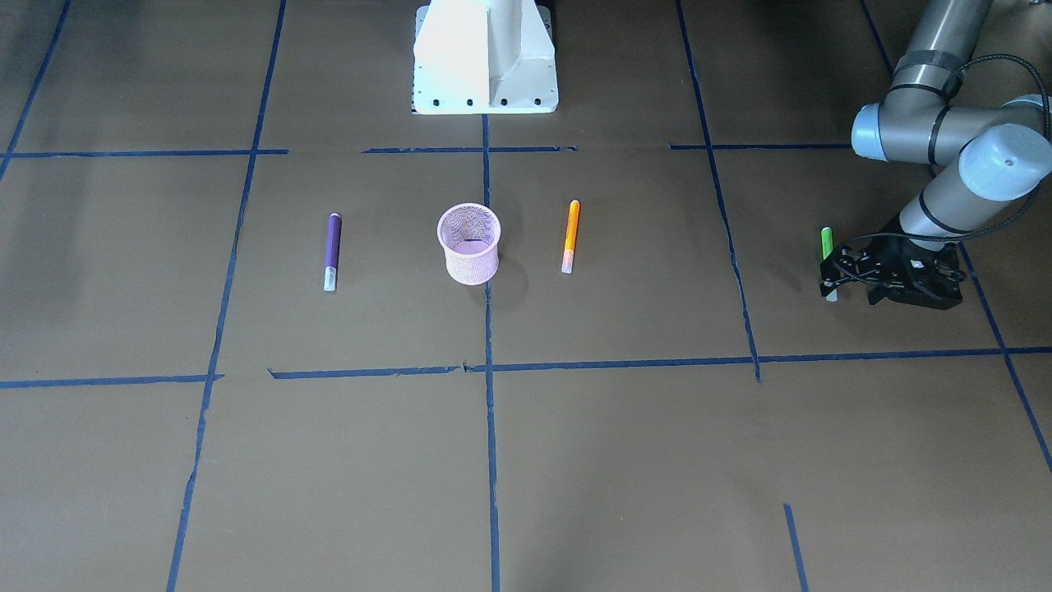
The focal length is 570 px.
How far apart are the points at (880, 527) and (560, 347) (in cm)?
49.8
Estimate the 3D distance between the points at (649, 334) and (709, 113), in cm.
46.5
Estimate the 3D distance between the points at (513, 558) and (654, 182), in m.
0.641
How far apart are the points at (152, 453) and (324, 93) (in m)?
0.650
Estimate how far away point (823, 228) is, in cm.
96.0
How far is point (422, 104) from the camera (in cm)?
101.6
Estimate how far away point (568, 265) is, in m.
0.912
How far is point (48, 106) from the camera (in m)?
0.987
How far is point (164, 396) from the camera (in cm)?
79.8
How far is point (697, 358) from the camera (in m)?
0.852
